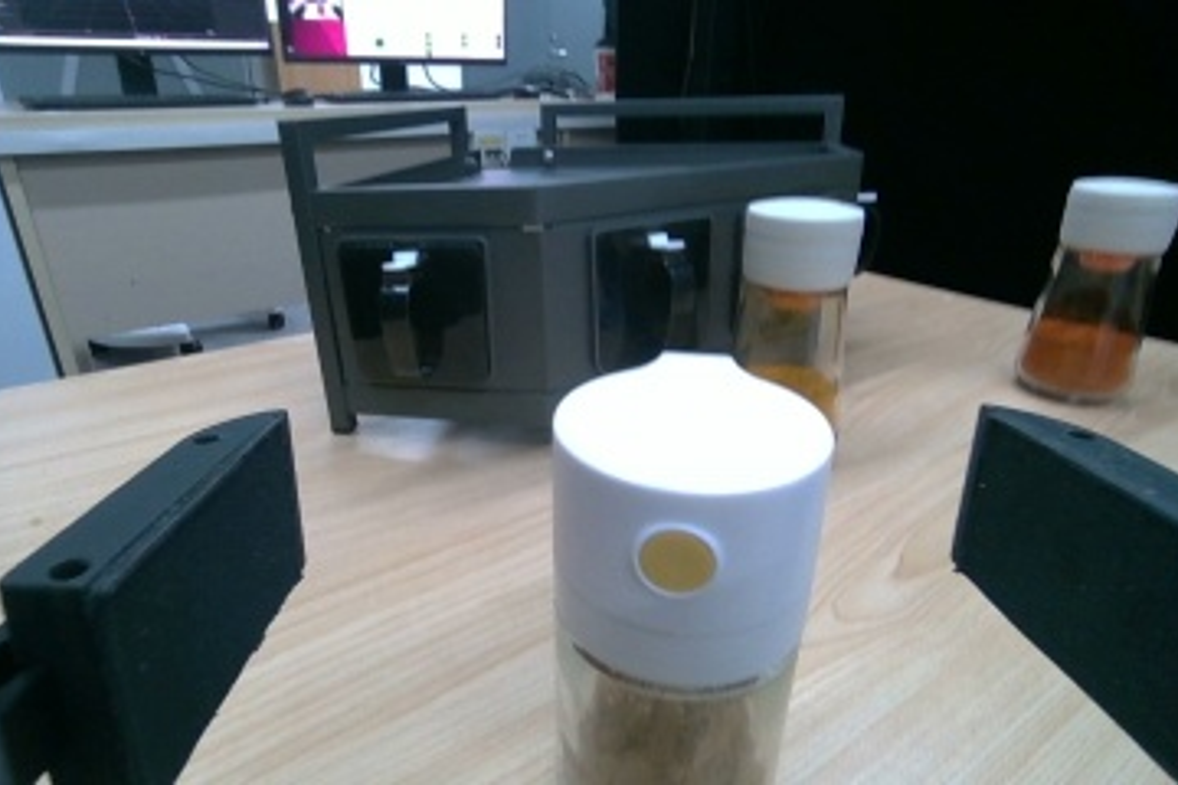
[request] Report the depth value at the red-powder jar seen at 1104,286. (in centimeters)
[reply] 50.9 centimeters
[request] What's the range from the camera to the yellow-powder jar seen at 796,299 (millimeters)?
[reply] 400 millimeters
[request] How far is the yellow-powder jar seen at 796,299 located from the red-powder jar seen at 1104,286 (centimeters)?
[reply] 28.4 centimeters
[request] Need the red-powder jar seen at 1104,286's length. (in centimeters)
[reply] 16.1 centimeters
